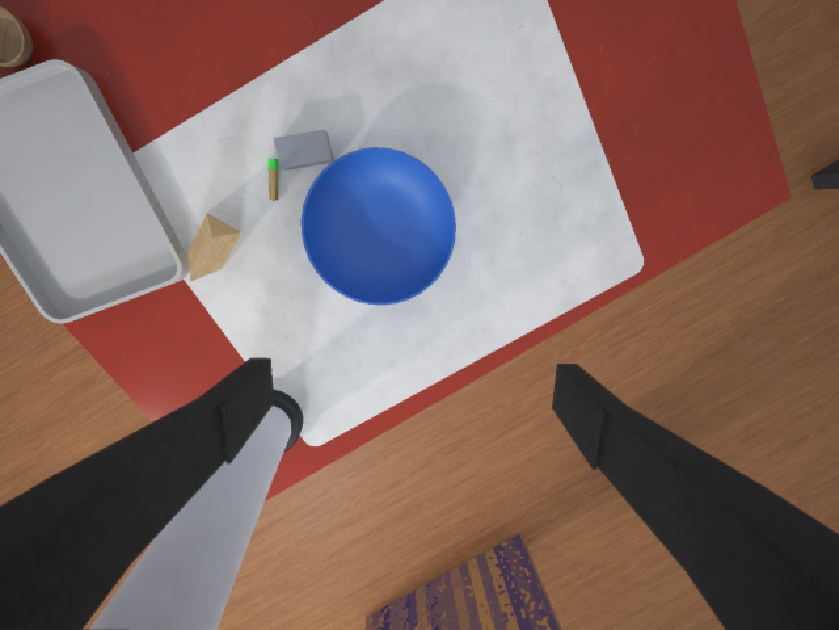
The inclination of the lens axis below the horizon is 74°.
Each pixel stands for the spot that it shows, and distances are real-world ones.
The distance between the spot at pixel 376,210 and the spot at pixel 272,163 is 12.5 centimeters.
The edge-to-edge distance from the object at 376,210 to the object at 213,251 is 7.8 centimeters.
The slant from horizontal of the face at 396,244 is 0°.
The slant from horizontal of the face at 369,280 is 40°.
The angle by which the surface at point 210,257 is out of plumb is 0°.
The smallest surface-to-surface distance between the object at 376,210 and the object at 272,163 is 4.7 centimeters.
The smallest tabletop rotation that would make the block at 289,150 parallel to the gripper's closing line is 11°.
